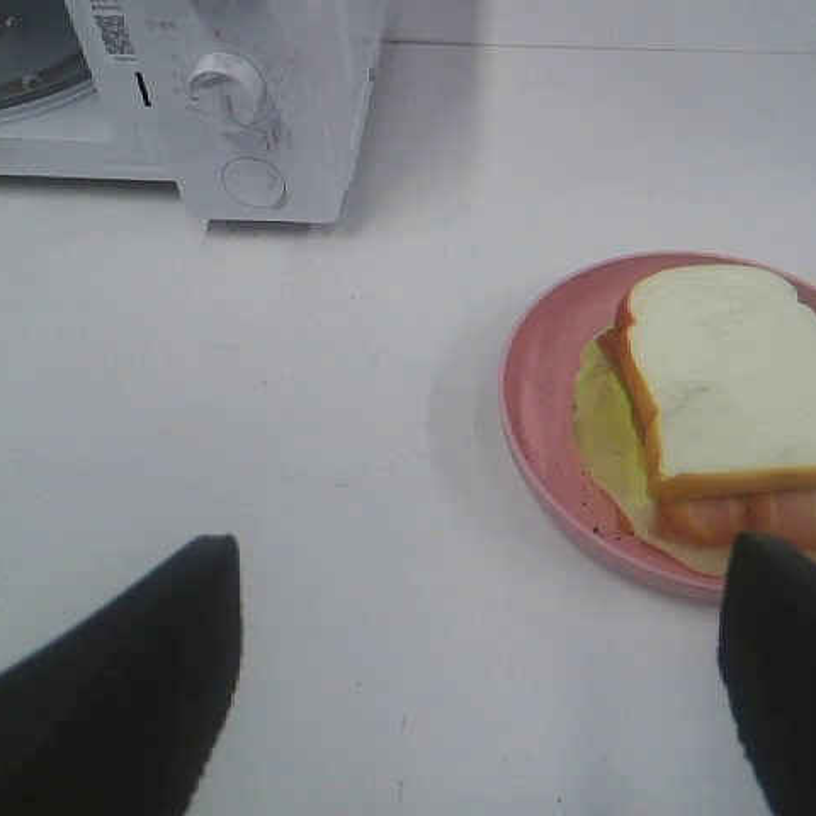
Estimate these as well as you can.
How far does the round pink plate at (527, 391) lie from the point of view of this shot?
17.2 inches.
Compared with the jaws, is the round pink plate at (527, 391) on the left or the right?
Right.
What's the remaining forward stroke to the sandwich at (757, 383)?
10.2 inches.
